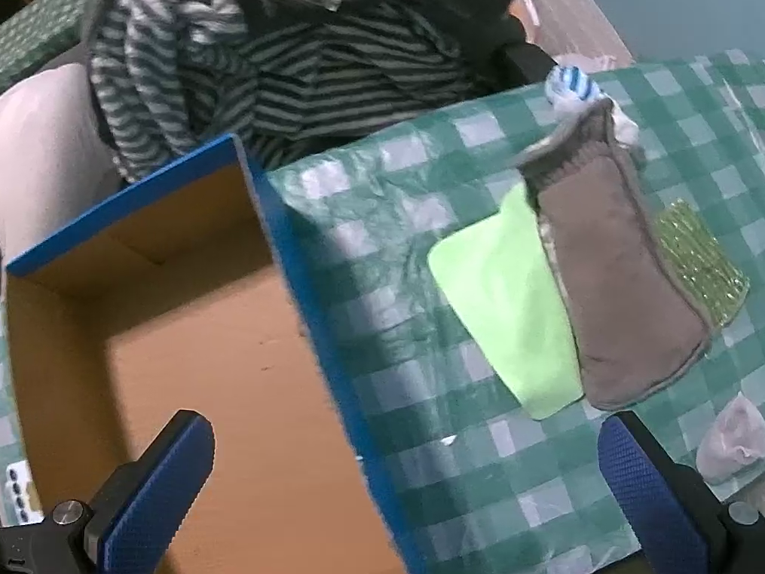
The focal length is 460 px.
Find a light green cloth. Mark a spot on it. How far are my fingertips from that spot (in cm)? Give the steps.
Where the fingertips would meet: pixel (401, 399), depth ≈ 13.1 cm
Light green cloth: pixel (490, 269), depth ≈ 32.9 cm
Forward = object depth − fingertip depth = 32.9 − 13.1 = 19.8 cm
Right of the fingertips ≈ 6.3 cm
Down from the fingertips ≈ -4.1 cm
Straight-line distance = √(forward² + right² + down²) = √(19.8² + 6.3² + (-4.1)²) = 21.2 cm
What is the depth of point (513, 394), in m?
0.318
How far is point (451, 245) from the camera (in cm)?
35.0
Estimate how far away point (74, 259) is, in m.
0.292
